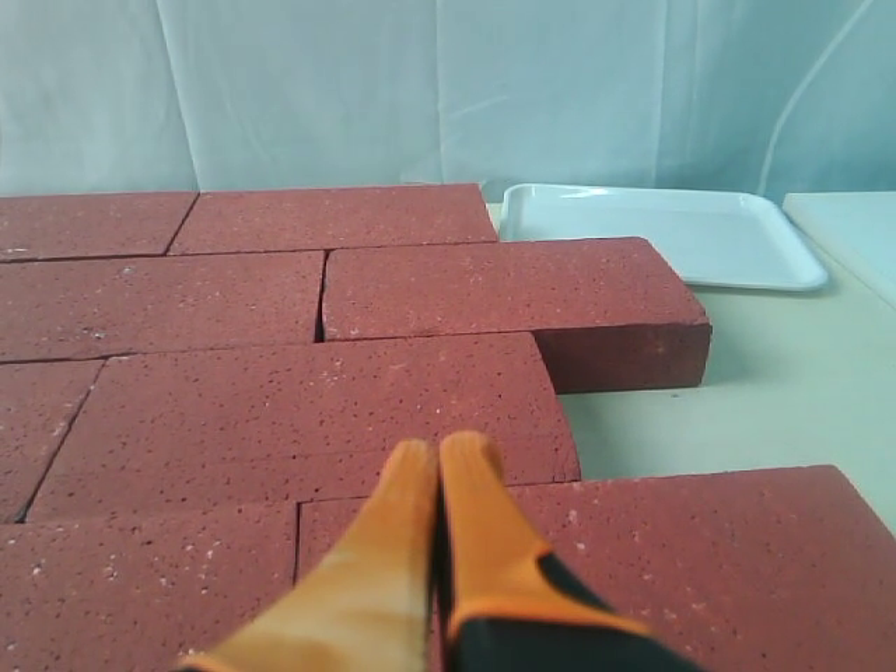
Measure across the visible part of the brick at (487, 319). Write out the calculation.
Real size ≈ 23.1 cm
Endpoints: (324, 325), (703, 312)
Apparent size = sqrt((703 - 324)^2 + (325 - 312)^2) = 379 px
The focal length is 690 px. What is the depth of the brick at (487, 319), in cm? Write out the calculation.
Distance = focal length * real size / apparent size = 690 * 23.1 / 379 = 42.1 cm
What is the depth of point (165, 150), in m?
0.661
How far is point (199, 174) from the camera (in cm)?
67.6
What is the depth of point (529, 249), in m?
0.497
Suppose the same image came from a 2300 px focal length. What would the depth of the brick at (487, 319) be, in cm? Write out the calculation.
Distance = focal length * real size / apparent size = 2300 * 23.1 / 379 = 140.2 cm
